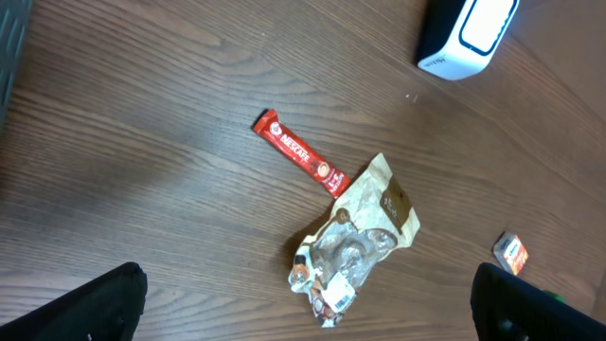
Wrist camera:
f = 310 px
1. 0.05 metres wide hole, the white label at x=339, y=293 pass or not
Yes
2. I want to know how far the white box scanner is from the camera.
Roughly 0.396 metres
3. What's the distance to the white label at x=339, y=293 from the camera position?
Roughly 0.417 metres
